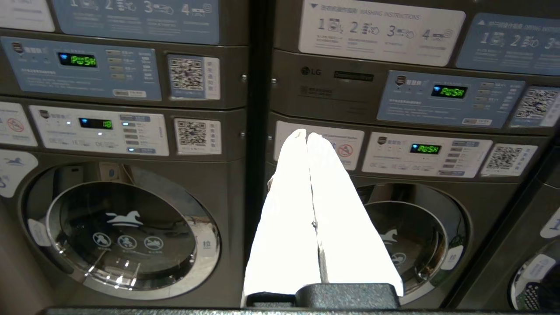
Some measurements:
Question: Do you have the control panels in sight? (Y/N)
Answer: Y.

Question: Say how far the spot at pixel 295,81 is from the spot at pixel 301,123. Use centimetres. Tell me briefly.
Answer: Approximately 9.3 cm.

Question: Estimate the camera's range to the spot at pixel 45,263. Use centimetres. Tell me briefly.
Answer: 89.3 cm from the camera.

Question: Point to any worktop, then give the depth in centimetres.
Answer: I'd need a view that shows the worktop, and this one doesn't.

